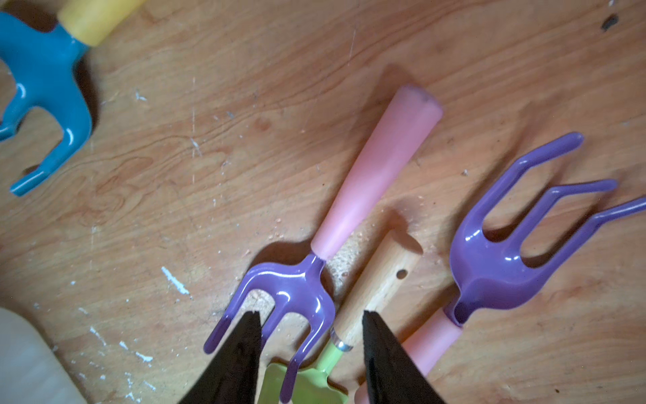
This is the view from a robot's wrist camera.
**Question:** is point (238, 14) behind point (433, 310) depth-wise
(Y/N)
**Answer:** N

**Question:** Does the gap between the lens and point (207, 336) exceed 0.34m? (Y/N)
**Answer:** N

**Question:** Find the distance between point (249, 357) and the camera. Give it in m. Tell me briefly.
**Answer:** In camera coordinates, point (249, 357) has a depth of 0.086m.

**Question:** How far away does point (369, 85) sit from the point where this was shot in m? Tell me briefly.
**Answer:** The camera's distance to point (369, 85) comes out to 0.130m.

